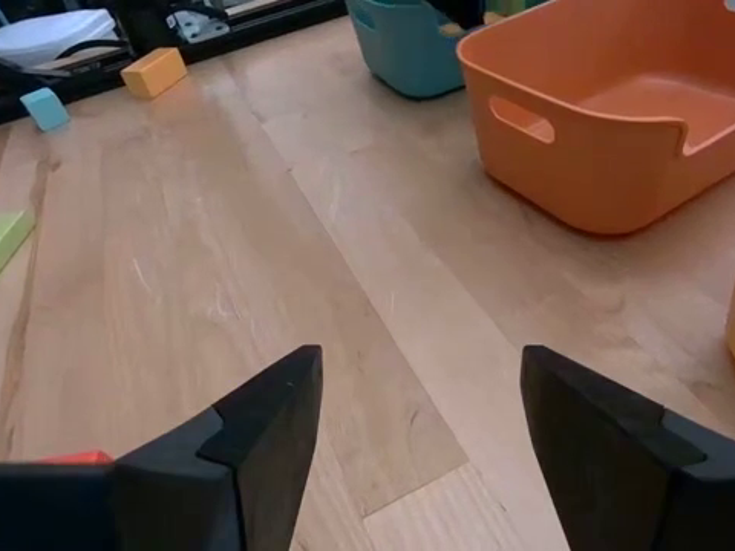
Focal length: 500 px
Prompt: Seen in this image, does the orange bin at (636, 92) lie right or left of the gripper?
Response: right

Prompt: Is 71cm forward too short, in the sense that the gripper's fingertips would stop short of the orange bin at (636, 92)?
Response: no

